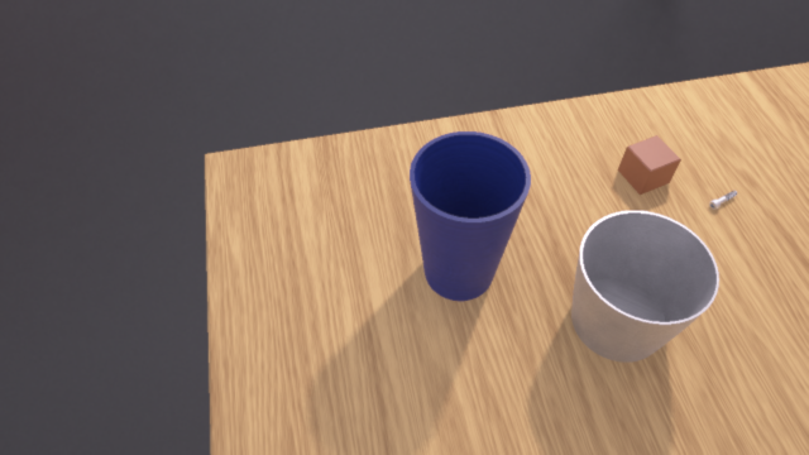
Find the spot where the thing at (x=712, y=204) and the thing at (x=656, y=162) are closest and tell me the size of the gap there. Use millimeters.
35 mm
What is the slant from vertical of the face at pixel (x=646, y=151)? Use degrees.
90 degrees
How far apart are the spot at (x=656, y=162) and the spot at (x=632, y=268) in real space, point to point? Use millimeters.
102 mm
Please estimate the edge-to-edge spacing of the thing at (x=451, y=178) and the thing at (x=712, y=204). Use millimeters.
191 mm
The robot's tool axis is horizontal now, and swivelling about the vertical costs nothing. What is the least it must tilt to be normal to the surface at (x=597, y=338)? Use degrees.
8 degrees
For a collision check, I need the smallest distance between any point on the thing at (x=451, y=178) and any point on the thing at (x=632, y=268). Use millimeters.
44 mm
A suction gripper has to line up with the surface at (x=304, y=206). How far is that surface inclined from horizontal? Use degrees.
0 degrees
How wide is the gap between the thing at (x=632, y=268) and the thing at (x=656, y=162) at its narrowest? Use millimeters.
86 mm
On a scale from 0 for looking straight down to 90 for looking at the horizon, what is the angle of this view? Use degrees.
37 degrees
